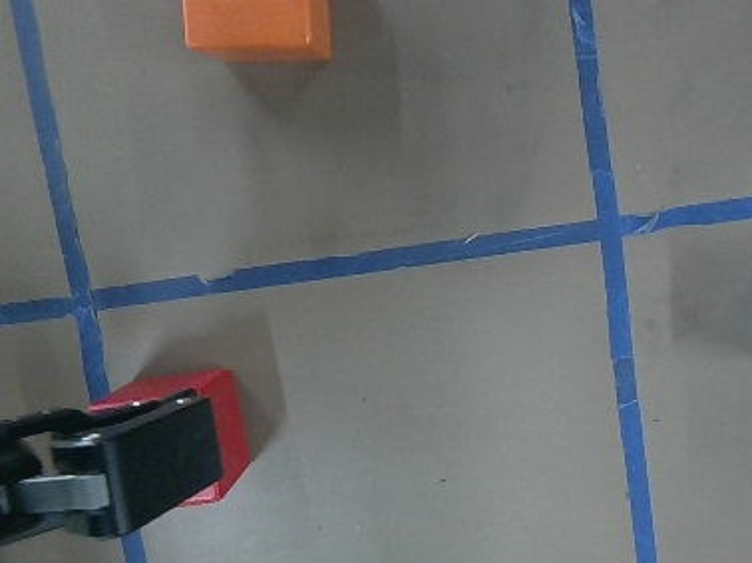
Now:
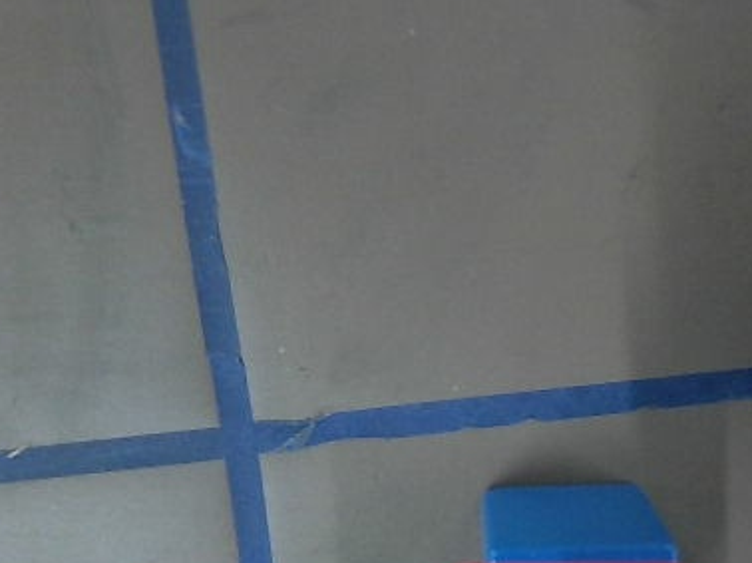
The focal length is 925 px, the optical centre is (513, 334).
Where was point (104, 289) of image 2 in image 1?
[527, 130]
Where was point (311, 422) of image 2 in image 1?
[656, 215]
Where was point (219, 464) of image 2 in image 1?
[596, 244]
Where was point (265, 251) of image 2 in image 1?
[629, 102]
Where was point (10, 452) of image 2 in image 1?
[466, 239]
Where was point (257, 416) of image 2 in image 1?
[621, 212]
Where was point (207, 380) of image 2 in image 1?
[590, 189]
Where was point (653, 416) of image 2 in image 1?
out of view
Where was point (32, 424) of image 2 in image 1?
[480, 220]
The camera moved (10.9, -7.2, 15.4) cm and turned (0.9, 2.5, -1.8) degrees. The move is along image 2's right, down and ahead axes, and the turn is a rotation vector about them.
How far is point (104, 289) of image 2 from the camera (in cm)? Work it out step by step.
Match in image 1: (527, 130)
Lens distortion: small
With the camera's turn undone = (527, 130) rotated by (-0.9, -2.5, 1.8) degrees = (493, 145)
Disparity in x = 493 − 104 = 389 px
Pixels from centre = 493 − 513 = -20 px
Depth = (focal length × move right − pixels from centre × move ahead) / disparity = (925 × 10.9 − (-20) × 15.4) / 389 = (10082.5 − (-308)) / 389 = 10390.5 / 389 = 26.7 cm
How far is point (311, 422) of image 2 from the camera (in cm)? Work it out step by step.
Match in image 1: (656, 215)
Lens distortion: small
With the camera's turn undone = (656, 215) rotated by (-0.9, -2.5, 1.8) degrees = (618, 234)
Disparity in x = 618 − 311 = 307 px
Pixels from centre = 618 − 513 = 105 px
Depth = (focal length × move right − pixels from centre × move ahead) / disparity = (925 × 10.9 − 105 × 15.4) / 307 = (10082.5 − 1617) / 307 = 8465.5 / 307 = 27.6 cm
